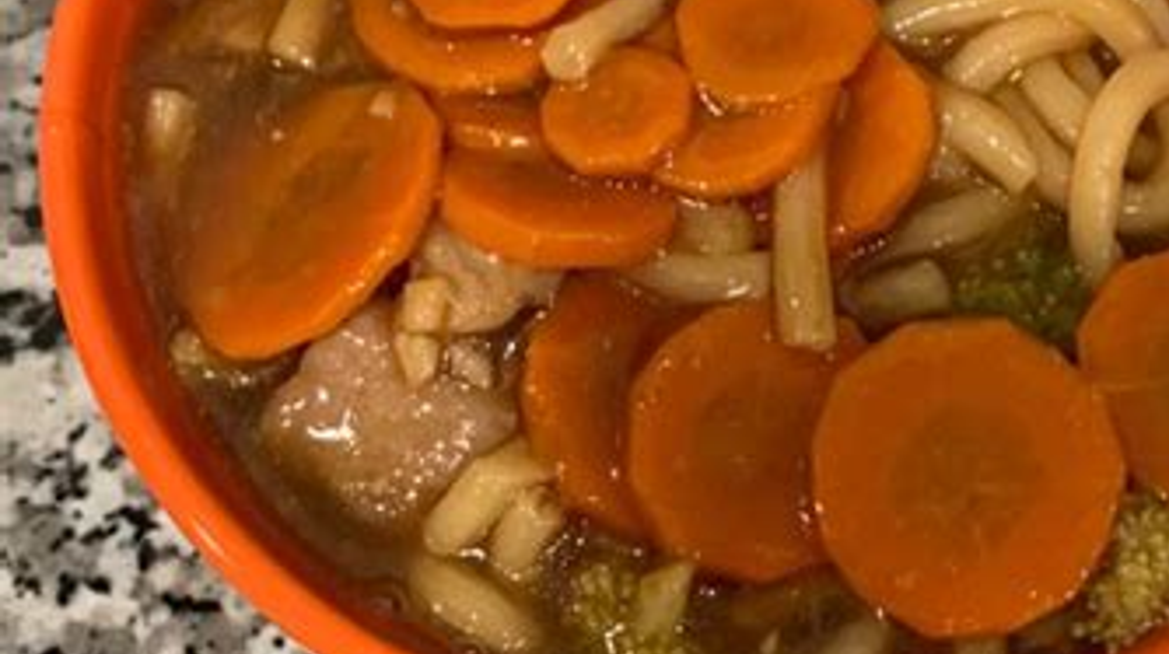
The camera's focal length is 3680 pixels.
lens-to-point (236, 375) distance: 41 cm
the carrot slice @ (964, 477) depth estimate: 39 cm
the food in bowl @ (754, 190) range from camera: 42 cm
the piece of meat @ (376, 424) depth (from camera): 41 cm
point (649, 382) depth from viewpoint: 40 cm
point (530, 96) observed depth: 42 cm
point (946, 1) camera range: 44 cm
